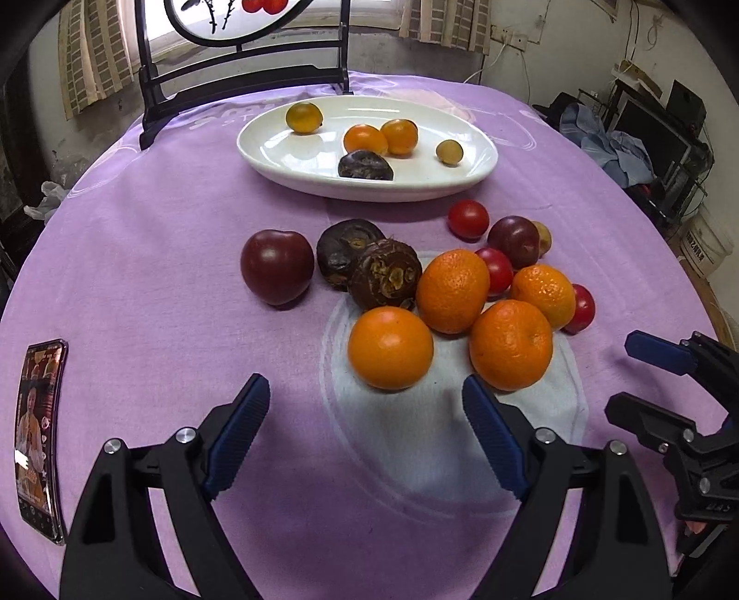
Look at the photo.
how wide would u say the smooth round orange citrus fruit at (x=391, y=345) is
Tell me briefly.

Approximately 37mm.

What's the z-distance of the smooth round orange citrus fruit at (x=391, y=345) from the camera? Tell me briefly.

About 113mm from the camera.

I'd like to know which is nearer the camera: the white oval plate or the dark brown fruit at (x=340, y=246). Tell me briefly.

Looks like the dark brown fruit.

